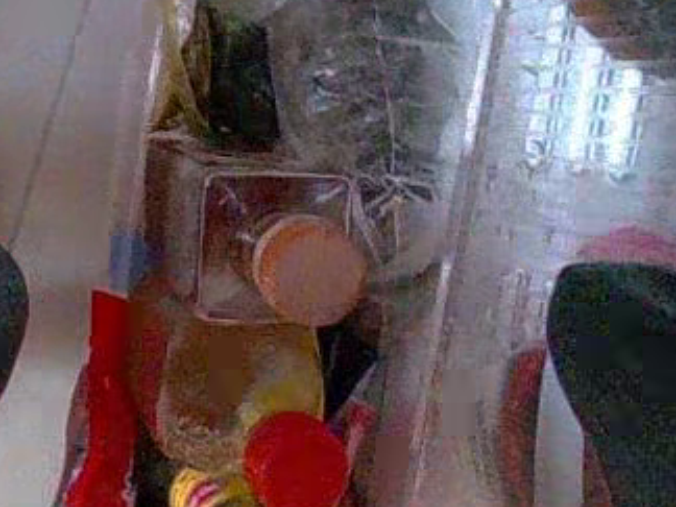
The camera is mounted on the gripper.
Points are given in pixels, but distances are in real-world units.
what is distance between point [17, 74] and point [67, 138]
Use a full sentence. -> Point [17, 74] and point [67, 138] are 5.8 centimetres apart.
Answer this for the image: point [59, 109] closer to the camera than point [21, 301]? Yes or no? -> No.
What's the z-distance of point [92, 136] from the camera? Use a full sentence. -> From the lens, point [92, 136] is about 60.1 centimetres away.
Compare the depth of point [67, 176] and point [591, 370]; which is closer to the camera? Use a full sentence. -> Of the two, point [67, 176] and point [591, 370], the one nearest the camera is point [591, 370].
Does point [67, 138] lie beyond 100 centimetres of the camera? Yes or no? -> No.
Compute the depth of point [17, 74] in camera coordinates. Use a full sentence. -> The range from the camera to point [17, 74] is 57.0 centimetres.
